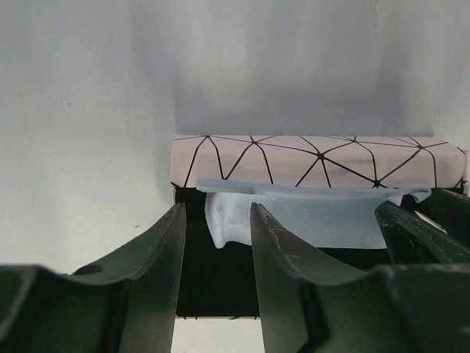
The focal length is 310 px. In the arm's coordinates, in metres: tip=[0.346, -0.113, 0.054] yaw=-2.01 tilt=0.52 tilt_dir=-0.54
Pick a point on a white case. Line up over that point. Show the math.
White case: at (312, 161)
Where the gripper would land: (216, 193)
Gap right in the image ≈ 0.052 m
Gap up in the image ≈ 0.013 m
Image right, in the arm's axes = (cos(yaw), sin(yaw)) = (cos(-2.01), sin(-2.01)) = (-0.425, -0.905)
Image up, in the arm's axes = (-sin(yaw), cos(yaw)) = (0.905, -0.425)
Move = gap right · image right + gap up · image up = 0.052 · (-0.425, -0.905) + 0.013 · (0.905, -0.425) = (-0.010, -0.053) m
New position = tip + move = (0.346, -0.113) + (-0.010, -0.053) = (0.336, -0.166) m
Distance to move = √((-0.010)² + (-0.053)²) = 0.054 m
Lined up to begin with (within 0.02 m)? 0.054 ≥ 0.02, so no
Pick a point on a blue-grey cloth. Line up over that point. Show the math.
Blue-grey cloth: at (312, 215)
Where the gripper would land: (216, 193)
Gap right in the image ≈ 0.060 m
Gap up in the image ≈ -0.027 m
Image right, in the arm's axes = (cos(yaw), sin(yaw)) = (cos(-2.01), sin(-2.01)) = (-0.425, -0.905)
Image up, in the arm's axes = (-sin(yaw), cos(yaw)) = (0.905, -0.425)
Move = gap right · image right + gap up · image up = 0.060 · (-0.425, -0.905) + (-0.027) · (0.905, -0.425) = (-0.050, -0.043) m
New position = tip + move = (0.346, -0.113) + (-0.050, -0.043) = (0.296, -0.156) m
Distance to move = √((-0.050)² + (-0.043)²) = 0.066 m
Lined up to begin with (within 0.02 m)? 0.066 ≥ 0.02, so no
